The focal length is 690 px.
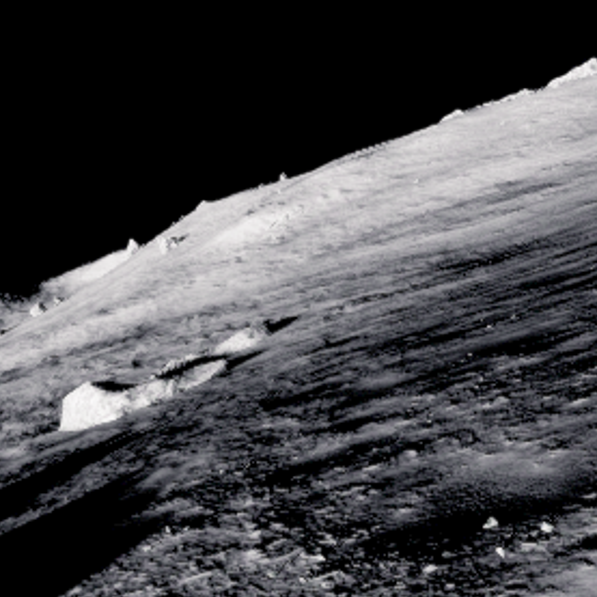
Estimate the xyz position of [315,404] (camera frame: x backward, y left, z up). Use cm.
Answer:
(-797, -20, -120)

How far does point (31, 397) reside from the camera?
3365 cm

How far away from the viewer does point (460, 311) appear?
11.8 metres

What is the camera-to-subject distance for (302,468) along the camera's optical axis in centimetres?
516

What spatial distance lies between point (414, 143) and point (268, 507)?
78.2 metres

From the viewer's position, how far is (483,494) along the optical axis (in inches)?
129

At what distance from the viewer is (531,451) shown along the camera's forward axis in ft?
11.8

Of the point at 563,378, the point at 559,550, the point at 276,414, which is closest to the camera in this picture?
the point at 559,550

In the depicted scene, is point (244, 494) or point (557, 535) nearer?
point (557, 535)

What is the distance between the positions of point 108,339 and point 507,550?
49.1 metres

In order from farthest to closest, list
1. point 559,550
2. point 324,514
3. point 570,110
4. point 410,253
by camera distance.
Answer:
point 570,110 → point 410,253 → point 324,514 → point 559,550

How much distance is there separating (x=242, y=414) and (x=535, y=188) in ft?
125

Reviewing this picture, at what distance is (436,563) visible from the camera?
278cm

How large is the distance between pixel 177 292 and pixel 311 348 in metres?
45.6

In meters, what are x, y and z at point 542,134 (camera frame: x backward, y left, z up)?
(-61.55, -21.98, 14.84)

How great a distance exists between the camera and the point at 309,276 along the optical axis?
42.4 metres

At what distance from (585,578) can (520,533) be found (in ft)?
1.60

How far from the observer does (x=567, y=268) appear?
38.9 ft

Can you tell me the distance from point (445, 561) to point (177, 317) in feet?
147

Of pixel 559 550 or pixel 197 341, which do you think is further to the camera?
pixel 197 341

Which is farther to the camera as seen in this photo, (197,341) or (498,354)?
(197,341)

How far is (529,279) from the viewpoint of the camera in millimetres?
12684

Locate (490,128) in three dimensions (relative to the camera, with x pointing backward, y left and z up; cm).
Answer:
(-7205, -2028, 1807)
